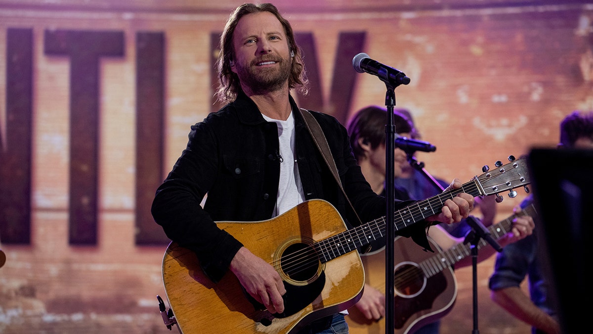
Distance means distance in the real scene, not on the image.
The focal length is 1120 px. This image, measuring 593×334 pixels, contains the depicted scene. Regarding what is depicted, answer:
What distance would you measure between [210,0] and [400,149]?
494cm

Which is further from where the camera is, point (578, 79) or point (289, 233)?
point (578, 79)

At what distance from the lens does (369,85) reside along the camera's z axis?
1228 cm

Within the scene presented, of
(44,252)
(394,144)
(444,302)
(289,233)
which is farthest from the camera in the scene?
(44,252)

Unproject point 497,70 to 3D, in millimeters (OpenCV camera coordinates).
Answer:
(2163, -1040, 12000)

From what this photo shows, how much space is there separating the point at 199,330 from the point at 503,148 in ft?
25.0

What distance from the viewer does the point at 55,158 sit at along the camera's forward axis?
39.9 ft

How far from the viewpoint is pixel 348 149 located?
605 centimetres

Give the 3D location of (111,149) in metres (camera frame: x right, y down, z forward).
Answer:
(-2.02, -0.19, 12.19)

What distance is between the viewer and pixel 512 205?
12227 mm

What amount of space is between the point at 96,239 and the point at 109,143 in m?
1.07

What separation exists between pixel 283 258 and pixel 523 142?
723cm

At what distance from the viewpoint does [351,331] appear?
23.7 feet

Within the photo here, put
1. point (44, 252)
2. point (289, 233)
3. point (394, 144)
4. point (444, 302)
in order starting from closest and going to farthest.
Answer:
point (394, 144) < point (289, 233) < point (444, 302) < point (44, 252)

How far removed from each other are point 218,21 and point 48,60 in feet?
6.27

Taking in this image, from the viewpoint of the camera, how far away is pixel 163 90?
12.3 meters

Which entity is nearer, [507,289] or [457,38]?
[507,289]

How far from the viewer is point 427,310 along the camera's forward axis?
7566 millimetres

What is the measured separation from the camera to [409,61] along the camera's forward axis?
1210 cm

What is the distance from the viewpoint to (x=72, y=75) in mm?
12258

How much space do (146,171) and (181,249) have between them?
7.18 metres

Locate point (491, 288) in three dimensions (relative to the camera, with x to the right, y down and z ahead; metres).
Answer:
(1.56, 0.97, 8.89)
